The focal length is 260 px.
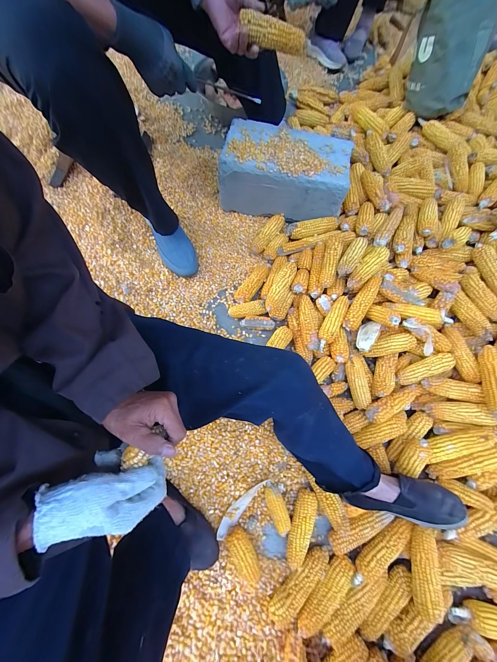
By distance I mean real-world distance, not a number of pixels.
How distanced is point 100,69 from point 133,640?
827 millimetres

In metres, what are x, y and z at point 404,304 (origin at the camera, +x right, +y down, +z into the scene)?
(0.429, -0.073, 0.713)

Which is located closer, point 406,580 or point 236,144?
point 406,580

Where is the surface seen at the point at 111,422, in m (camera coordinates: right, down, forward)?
(-0.153, 0.102, 0.288)

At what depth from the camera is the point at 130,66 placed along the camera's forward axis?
1.023m

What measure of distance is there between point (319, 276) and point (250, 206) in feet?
1.180

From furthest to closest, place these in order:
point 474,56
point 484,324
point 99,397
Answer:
1. point 474,56
2. point 484,324
3. point 99,397

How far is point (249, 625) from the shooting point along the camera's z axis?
1.782ft

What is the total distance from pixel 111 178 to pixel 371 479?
831mm

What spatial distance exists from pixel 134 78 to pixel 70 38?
2.938 feet

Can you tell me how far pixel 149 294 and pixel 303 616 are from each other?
2.811 ft

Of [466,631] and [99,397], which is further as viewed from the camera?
[466,631]

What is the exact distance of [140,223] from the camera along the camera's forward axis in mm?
863

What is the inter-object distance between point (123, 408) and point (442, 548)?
2.466 ft

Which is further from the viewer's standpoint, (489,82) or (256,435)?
(489,82)

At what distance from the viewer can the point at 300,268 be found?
79.2cm

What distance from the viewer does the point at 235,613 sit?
1.802 feet

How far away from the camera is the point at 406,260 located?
0.781 m

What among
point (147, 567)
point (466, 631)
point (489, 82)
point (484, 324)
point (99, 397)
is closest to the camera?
point (99, 397)

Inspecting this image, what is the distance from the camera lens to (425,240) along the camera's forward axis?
83.9cm

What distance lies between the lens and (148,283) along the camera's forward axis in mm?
793

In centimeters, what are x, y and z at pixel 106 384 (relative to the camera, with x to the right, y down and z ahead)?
(-16.4, 6.2, 29.9)

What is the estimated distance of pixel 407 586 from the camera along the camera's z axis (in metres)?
0.563
